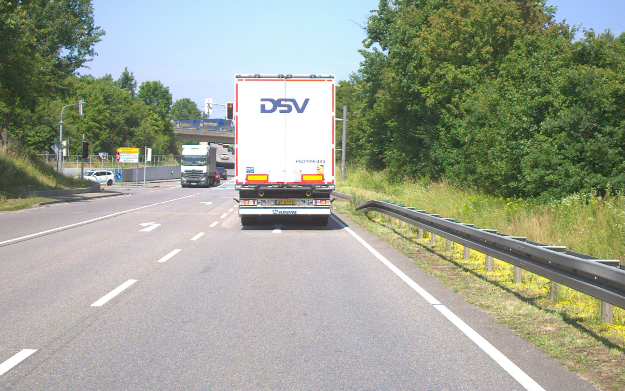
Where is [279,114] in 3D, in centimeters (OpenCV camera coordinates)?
(-79, -192, 2791)

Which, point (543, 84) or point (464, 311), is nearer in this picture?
point (464, 311)

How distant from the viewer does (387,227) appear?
29.4 meters

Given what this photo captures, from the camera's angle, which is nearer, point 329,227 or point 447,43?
point 329,227

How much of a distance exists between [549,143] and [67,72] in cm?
4013

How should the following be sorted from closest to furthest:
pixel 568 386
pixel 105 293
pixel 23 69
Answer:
pixel 568 386 < pixel 105 293 < pixel 23 69

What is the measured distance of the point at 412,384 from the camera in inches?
314

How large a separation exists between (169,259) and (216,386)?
36.1 ft

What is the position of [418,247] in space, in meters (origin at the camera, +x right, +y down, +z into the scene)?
(2.13, 1.10, 22.00)

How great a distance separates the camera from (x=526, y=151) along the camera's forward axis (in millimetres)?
30661

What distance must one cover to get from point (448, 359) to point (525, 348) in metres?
0.98

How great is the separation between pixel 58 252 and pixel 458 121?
94.6ft

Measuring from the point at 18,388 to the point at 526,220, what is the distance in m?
20.1

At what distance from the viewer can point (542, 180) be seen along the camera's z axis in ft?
93.8

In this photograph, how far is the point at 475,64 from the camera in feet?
152

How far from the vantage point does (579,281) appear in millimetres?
10307

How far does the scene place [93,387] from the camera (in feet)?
25.4

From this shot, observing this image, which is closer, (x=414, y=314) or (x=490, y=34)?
(x=414, y=314)

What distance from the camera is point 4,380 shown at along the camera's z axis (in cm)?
800

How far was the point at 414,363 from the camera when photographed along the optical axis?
355 inches

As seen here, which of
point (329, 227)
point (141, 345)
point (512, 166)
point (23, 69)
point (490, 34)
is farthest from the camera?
point (23, 69)

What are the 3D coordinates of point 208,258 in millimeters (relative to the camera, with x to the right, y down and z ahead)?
(-1743, 1130, 19064)

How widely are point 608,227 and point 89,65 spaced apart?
49.3 metres
